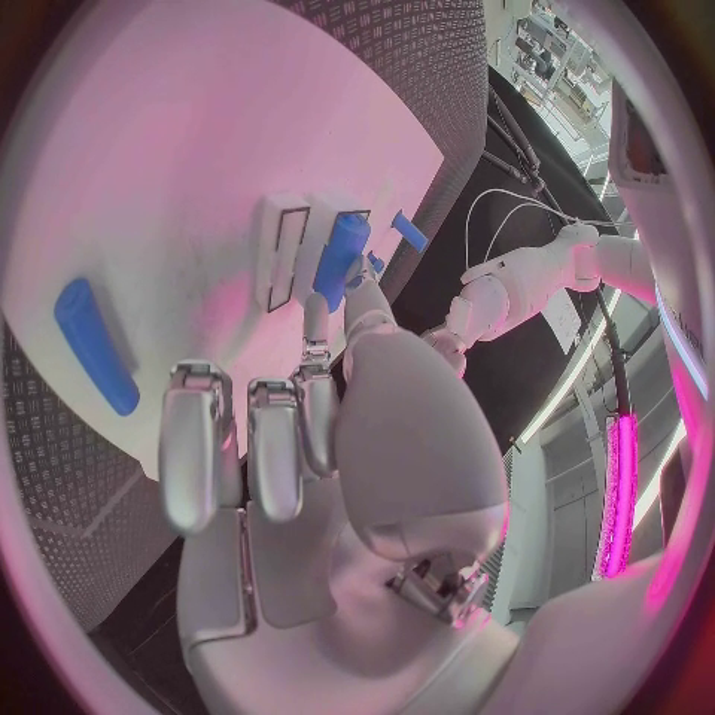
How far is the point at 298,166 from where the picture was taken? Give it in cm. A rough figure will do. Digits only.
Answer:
8
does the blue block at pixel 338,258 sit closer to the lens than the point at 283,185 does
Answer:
no
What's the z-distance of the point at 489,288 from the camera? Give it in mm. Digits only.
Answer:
288
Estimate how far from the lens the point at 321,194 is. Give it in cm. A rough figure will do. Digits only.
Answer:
10
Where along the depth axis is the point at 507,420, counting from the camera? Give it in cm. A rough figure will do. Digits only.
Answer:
94
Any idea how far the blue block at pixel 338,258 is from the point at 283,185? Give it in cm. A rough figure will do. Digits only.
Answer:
5
